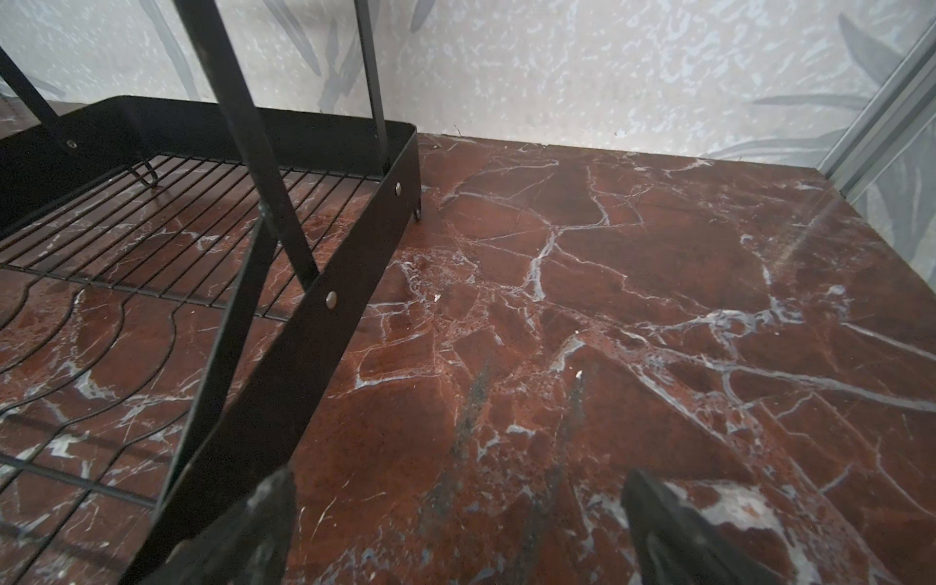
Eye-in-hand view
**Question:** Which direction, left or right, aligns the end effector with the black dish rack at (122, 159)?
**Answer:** left

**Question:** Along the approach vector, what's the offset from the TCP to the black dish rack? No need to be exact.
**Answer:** 25 cm

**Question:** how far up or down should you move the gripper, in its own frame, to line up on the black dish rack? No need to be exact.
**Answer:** up by 6 cm

